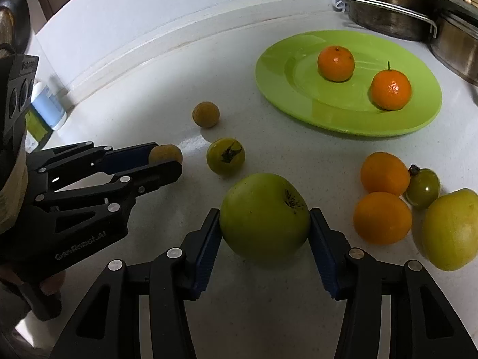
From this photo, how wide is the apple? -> 45mm
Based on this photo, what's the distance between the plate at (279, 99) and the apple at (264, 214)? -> 124mm
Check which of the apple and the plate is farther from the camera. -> the plate
